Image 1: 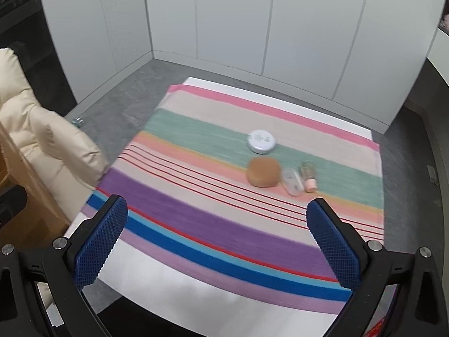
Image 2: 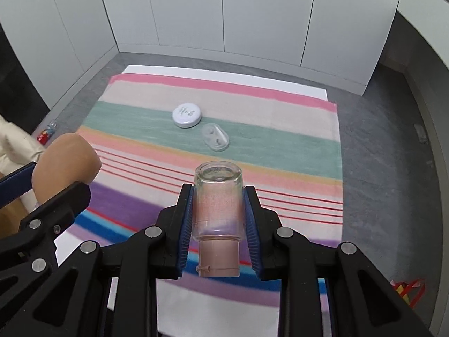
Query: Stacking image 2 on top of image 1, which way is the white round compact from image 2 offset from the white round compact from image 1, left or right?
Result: left
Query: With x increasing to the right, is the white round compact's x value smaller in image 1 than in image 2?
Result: no
